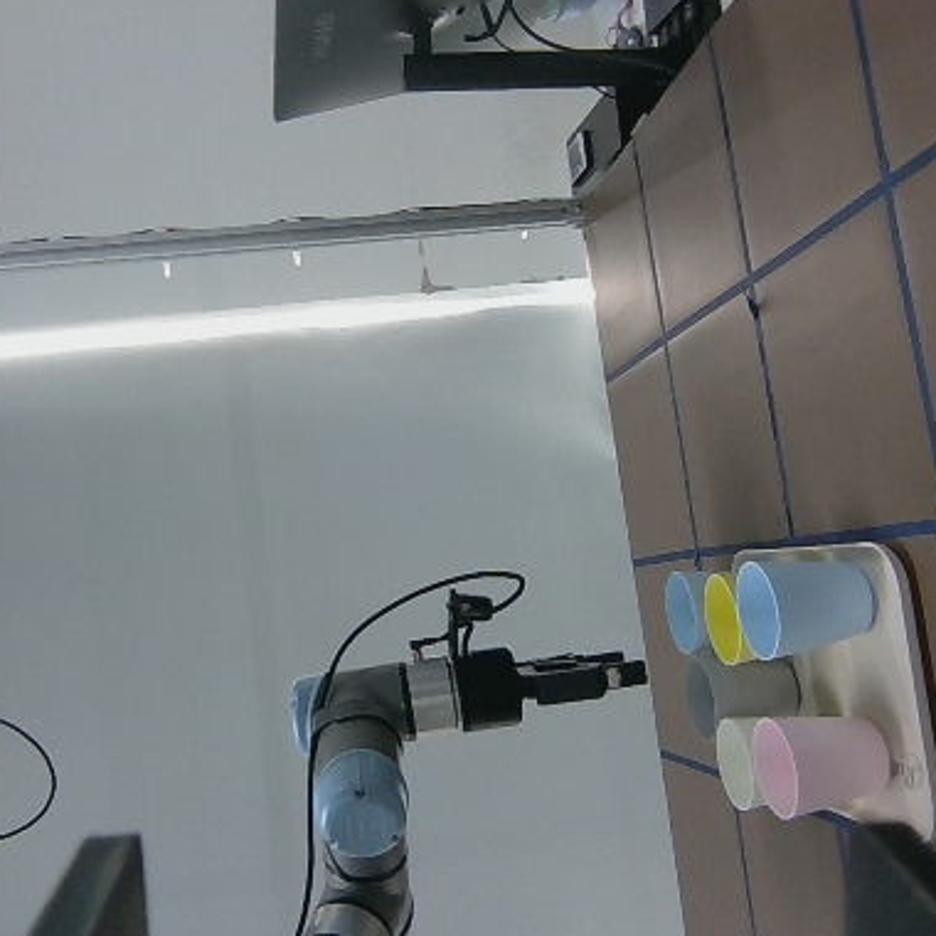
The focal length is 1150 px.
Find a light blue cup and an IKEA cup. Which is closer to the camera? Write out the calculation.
Light blue cup: at (801, 607), depth ≈ 86.2 cm
IKEA cup: at (725, 626), depth ≈ 97.9 cm
Depths: 86.2 < 97.9
Closer to the camera: light blue cup
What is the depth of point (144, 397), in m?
2.643
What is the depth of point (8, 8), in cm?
280.9
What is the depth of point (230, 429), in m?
2.648
